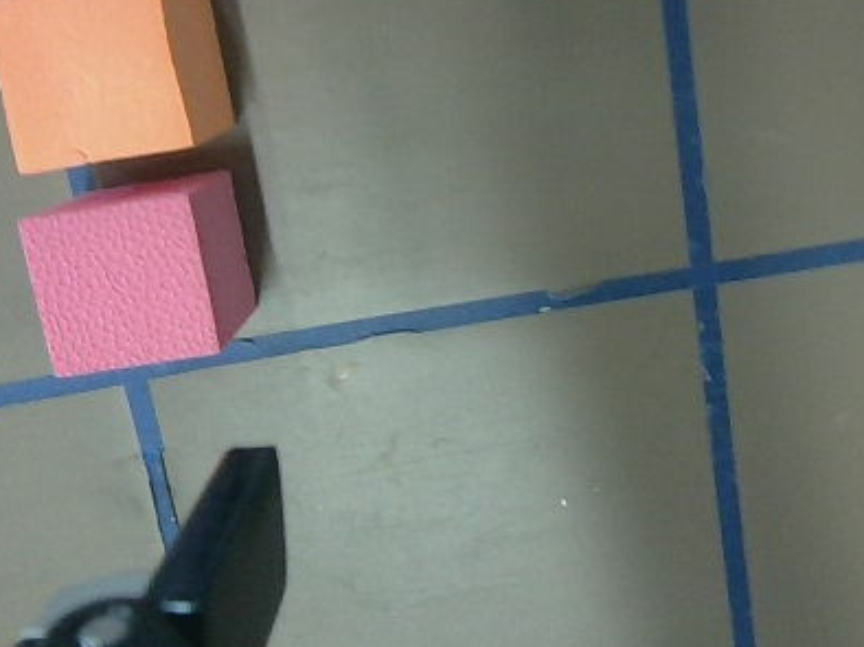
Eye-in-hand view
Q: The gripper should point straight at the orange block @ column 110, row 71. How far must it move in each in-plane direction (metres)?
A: 0.153 m to the left and 0.046 m up
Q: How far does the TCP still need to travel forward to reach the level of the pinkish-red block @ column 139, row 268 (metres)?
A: 0.194 m
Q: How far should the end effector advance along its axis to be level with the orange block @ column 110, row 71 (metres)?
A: 0.197 m
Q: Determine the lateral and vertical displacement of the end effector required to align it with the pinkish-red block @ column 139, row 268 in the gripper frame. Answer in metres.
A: 0.147 m to the left and 0.022 m down
